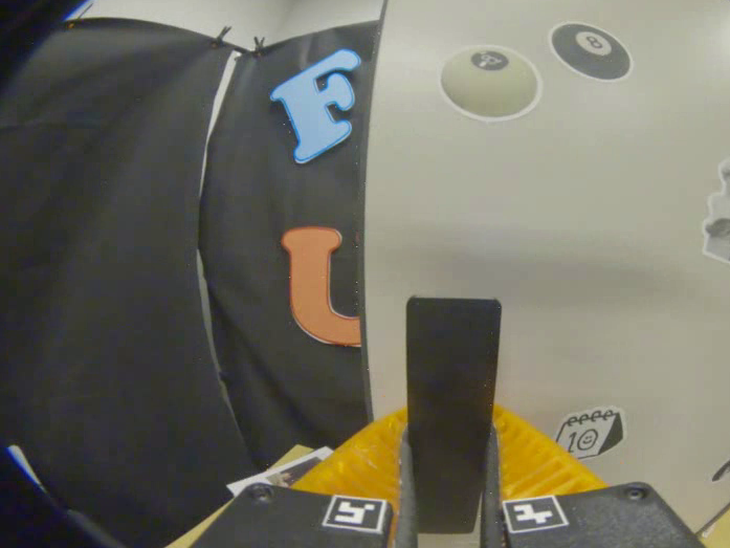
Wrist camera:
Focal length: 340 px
What depth does the camera see the white shoe cabinet door located at column 603, row 240 at (cm)?
About 11.9 centimetres.
What depth does the camera see point column 195, row 213 at (cm)?
About 90.4 centimetres.
What depth does the camera see point column 380, row 301 at (cm)?
About 13.8 centimetres.
What depth does the camera see point column 179, row 131 at (cm)?
About 81.4 centimetres.
What depth does the camera see point column 446, row 218 at (cm)?
About 13.2 centimetres.
What depth does the camera see point column 670, row 442 at (cm)?
About 11.4 centimetres.
